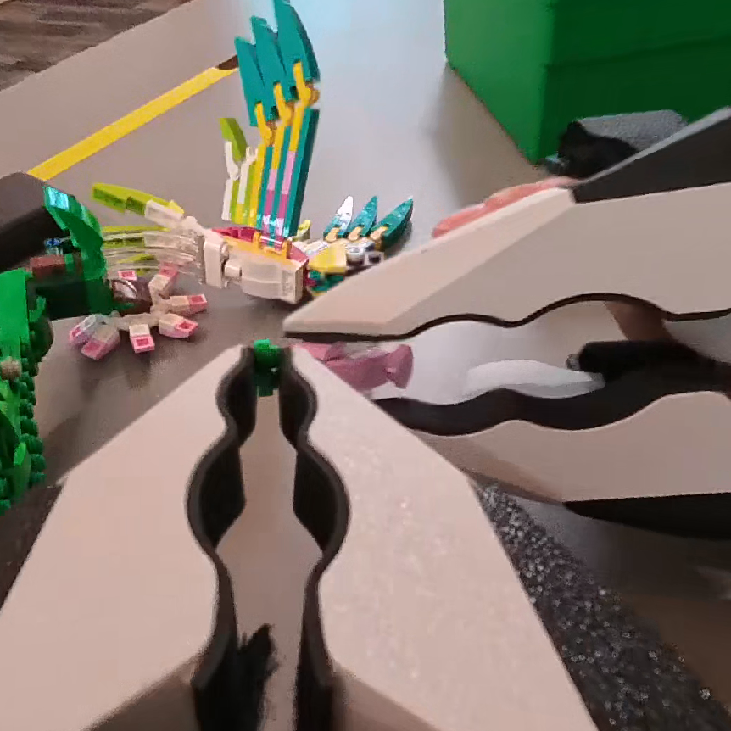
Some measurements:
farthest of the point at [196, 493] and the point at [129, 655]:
The point at [196, 493]
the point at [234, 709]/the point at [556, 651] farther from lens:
The point at [234, 709]
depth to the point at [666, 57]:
366 mm
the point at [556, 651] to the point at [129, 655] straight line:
45 mm
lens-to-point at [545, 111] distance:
374 mm
